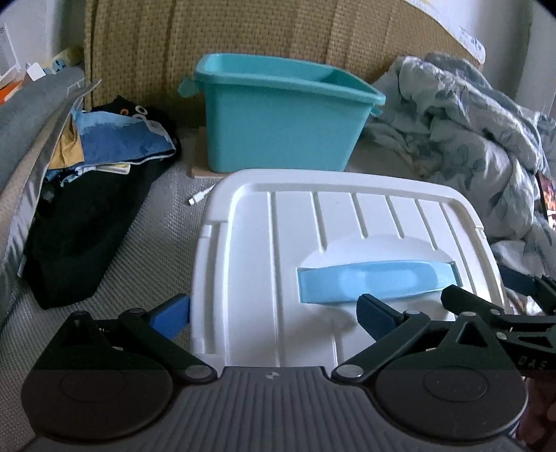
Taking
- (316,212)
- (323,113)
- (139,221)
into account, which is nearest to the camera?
(316,212)

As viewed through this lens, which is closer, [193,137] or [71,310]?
[71,310]

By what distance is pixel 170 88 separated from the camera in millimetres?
440

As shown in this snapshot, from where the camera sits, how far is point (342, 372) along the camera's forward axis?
2.39 inches

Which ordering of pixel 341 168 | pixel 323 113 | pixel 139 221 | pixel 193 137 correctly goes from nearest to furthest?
pixel 139 221 → pixel 323 113 → pixel 341 168 → pixel 193 137

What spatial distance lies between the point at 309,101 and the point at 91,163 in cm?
28.9

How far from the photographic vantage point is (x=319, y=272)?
15.3 cm

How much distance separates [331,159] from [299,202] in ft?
0.77

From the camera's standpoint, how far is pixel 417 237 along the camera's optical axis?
174mm

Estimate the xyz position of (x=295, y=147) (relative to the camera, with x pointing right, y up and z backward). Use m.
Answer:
(0.030, 0.121, -0.357)

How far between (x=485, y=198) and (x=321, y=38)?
46.3 cm

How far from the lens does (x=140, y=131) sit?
13.44 inches

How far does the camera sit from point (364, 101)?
294 mm

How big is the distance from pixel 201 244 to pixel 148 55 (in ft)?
1.56

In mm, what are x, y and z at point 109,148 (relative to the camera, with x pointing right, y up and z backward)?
(-225, 114, -289)

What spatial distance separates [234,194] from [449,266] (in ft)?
0.56

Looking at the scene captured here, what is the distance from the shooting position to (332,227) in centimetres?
16.8

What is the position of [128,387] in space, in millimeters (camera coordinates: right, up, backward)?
(-36, -38, -48)

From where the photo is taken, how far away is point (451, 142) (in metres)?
0.36

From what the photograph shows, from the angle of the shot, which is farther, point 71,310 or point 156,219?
point 156,219

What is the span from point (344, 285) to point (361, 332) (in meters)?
0.03

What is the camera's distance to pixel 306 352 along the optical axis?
0.13 m

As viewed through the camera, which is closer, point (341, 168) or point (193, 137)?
point (341, 168)
